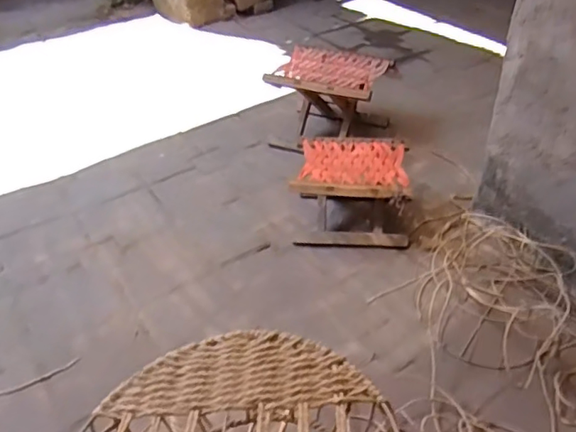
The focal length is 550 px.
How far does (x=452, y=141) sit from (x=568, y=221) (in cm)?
59.6

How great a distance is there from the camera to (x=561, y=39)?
1.04 metres

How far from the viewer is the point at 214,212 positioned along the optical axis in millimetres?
1489

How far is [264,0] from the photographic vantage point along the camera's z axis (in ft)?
8.78

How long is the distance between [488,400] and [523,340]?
0.475 ft

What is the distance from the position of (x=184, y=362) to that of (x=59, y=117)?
1.67 meters

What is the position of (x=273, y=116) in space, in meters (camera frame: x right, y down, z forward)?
(-0.050, -0.338, 1.882)

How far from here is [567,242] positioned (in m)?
1.20

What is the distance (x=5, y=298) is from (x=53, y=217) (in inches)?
10.67

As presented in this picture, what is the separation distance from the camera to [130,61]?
2364 millimetres

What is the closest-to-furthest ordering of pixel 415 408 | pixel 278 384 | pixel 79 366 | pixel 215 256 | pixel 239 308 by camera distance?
pixel 278 384
pixel 415 408
pixel 79 366
pixel 239 308
pixel 215 256

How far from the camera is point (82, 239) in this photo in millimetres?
1443

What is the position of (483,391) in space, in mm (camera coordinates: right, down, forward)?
(370, 333, 1031)

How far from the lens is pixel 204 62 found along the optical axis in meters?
2.33

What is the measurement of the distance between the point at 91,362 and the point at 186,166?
719 mm

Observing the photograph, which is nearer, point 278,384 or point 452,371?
point 278,384

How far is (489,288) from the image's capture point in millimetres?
1243

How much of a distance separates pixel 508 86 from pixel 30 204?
4.009 ft

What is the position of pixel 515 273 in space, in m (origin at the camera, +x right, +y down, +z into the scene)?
(0.538, 0.135, 1.285)

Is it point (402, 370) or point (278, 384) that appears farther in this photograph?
point (402, 370)

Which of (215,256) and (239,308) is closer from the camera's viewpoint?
(239,308)

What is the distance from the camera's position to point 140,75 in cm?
225.3

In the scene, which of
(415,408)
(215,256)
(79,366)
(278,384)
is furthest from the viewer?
(215,256)
